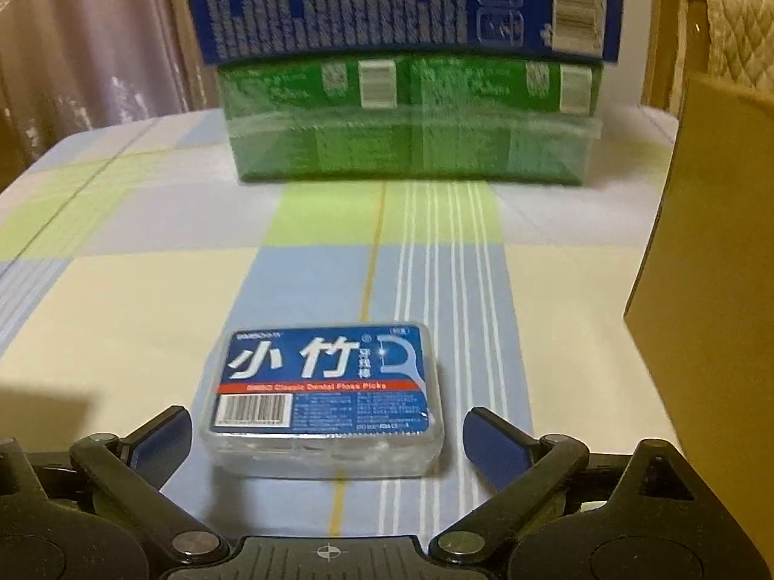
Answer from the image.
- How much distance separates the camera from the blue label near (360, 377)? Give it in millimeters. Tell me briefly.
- The distance between the lens and the blue label near (360, 377) is 156mm.
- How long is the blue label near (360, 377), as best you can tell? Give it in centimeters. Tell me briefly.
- Lengthwise, the blue label near (360, 377) comes in at around 7.4cm.
